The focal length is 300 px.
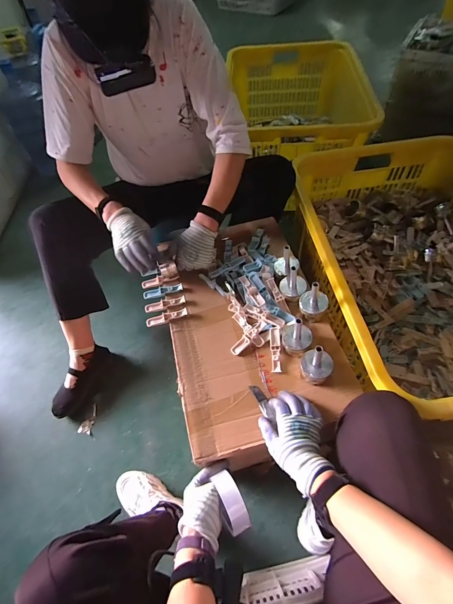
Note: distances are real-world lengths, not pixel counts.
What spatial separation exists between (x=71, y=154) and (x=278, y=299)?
2.077 feet

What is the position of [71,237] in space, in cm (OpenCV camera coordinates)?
(-44.1, -18.1, 85.9)

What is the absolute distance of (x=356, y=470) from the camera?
46.6cm

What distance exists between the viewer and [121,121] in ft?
2.542

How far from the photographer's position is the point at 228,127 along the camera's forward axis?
0.726m

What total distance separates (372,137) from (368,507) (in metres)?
2.099

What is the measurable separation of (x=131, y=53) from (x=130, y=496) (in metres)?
0.952

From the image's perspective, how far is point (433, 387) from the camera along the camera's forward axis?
780 mm

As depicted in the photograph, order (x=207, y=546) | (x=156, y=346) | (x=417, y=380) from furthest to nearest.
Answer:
(x=156, y=346), (x=417, y=380), (x=207, y=546)

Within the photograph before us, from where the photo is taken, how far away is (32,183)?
61.67 inches

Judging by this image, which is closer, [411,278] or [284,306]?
[284,306]

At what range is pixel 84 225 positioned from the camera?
2.894 feet

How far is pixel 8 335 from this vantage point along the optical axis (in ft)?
3.447

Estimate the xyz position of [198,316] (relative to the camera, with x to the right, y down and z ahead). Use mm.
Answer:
(-66, 36, 710)

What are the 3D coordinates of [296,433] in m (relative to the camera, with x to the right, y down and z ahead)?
(0.120, 0.227, 0.508)

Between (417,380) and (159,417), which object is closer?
(417,380)

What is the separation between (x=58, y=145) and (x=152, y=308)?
47.8 centimetres

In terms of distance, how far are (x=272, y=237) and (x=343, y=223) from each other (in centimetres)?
30.8

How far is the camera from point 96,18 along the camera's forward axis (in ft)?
1.669

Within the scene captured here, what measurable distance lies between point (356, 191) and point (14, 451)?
1.405 m

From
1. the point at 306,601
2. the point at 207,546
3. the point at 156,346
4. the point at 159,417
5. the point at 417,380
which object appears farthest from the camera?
the point at 156,346

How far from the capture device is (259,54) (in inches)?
62.52

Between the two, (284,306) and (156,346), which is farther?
(156,346)
